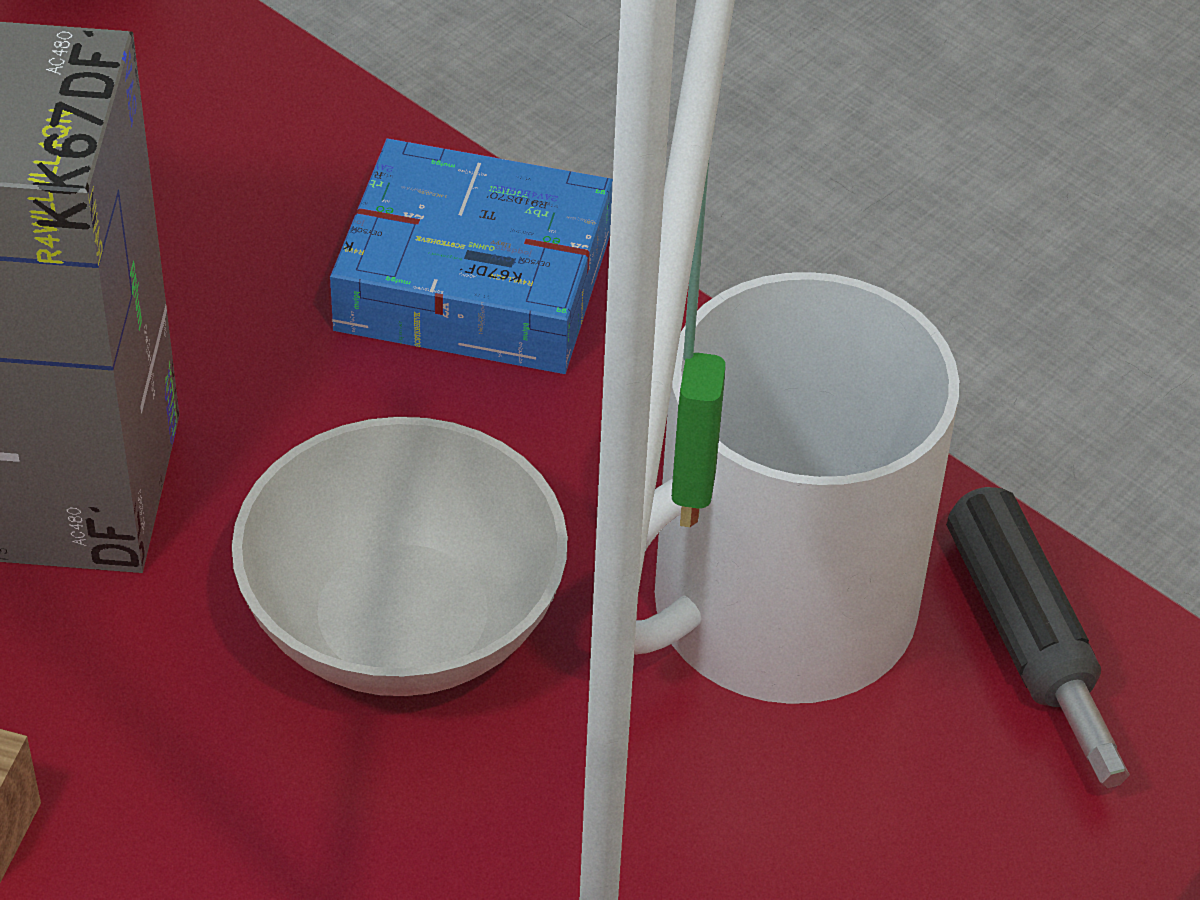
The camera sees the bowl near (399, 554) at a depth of 89.6 centimeters.
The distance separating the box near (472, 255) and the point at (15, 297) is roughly 19.4 centimeters.
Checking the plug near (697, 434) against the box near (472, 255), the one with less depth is the plug.
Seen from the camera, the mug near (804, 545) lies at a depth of 81.0 centimeters.
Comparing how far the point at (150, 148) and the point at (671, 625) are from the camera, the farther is the point at (150, 148).
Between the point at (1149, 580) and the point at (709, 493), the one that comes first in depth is the point at (709, 493).
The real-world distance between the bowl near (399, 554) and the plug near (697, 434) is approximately 20.9 centimeters.
